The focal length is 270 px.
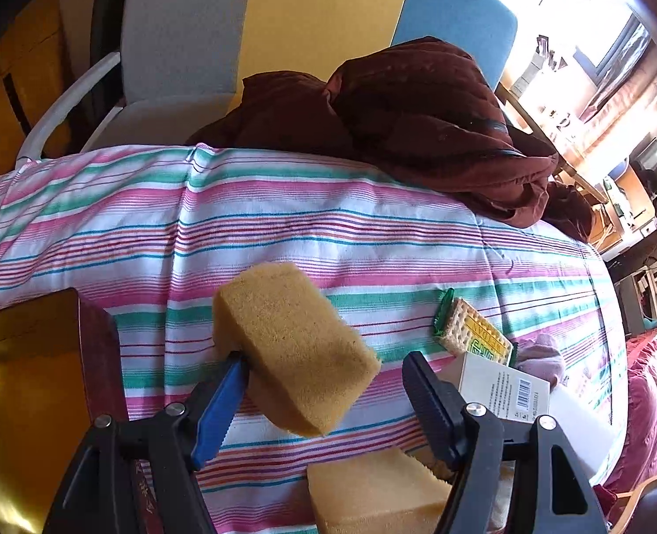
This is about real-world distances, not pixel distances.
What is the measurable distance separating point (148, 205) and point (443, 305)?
11.19 inches

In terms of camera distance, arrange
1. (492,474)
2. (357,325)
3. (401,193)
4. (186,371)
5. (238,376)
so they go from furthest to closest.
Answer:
1. (401,193)
2. (357,325)
3. (186,371)
4. (238,376)
5. (492,474)

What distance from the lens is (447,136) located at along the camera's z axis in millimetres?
224

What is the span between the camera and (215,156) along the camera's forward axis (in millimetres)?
257

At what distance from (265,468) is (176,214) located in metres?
0.215

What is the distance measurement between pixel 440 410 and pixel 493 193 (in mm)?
262

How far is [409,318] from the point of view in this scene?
0.219 metres

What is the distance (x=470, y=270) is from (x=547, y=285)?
16.7 centimetres

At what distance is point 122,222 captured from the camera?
0.188 metres

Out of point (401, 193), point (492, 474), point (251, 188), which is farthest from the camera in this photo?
point (401, 193)

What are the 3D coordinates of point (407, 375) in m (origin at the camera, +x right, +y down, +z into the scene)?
(0.034, 0.046, 0.105)

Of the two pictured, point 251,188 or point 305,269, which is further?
point 251,188

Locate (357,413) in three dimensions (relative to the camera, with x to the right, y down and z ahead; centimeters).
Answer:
(2.2, 10.6, 17.6)

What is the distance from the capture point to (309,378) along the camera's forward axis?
0.107 m

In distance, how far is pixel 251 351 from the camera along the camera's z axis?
0.334ft

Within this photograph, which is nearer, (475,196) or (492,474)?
(492,474)

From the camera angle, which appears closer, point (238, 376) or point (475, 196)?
point (238, 376)

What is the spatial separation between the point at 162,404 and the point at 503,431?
7.83 inches

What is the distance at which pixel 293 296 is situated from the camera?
11.6 centimetres

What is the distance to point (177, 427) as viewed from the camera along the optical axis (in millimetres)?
60

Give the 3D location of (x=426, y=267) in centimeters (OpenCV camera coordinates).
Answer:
(9.3, 0.0, 24.6)

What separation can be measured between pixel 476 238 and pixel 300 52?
2.035 feet

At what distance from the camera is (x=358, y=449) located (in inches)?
6.40
